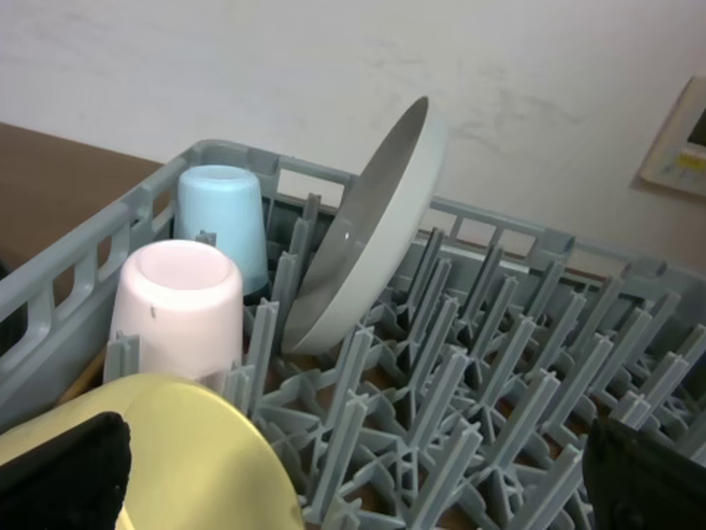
Say the depth of the spot at (x=436, y=489). Give it in centimetres. No need to be exact. Format: JSON

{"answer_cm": 23}

what is distance of the spot at (x=509, y=192) to the camera
Give it in centimetres. No need to be exact. Format: JSON

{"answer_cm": 60}

The spot at (x=303, y=495) and the spot at (x=649, y=40): which of them is farther from the lens? Format: JSON

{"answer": "spot at (x=649, y=40)"}

